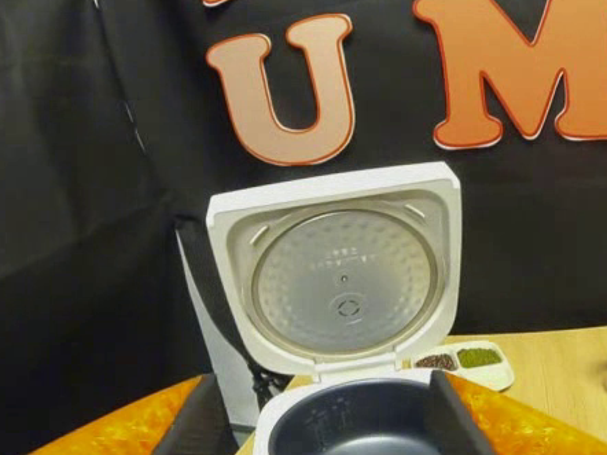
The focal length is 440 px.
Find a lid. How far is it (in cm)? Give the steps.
Location: (334, 245)
Edge pixels: (224, 286), (457, 257)
Span in the image = √((457 − 224)² + (286 − 257)²) = 235 px
True span ≈ 23.3 cm
Depth = focal length × true span ÷ span in the image = 440 × 23.3 ÷ 235 = 43.6 cm
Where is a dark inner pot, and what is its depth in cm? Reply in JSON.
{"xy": [352, 448], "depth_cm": 47.3}
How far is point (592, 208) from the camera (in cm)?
62.7
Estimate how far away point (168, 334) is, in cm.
100.0
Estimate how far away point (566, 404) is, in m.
0.481
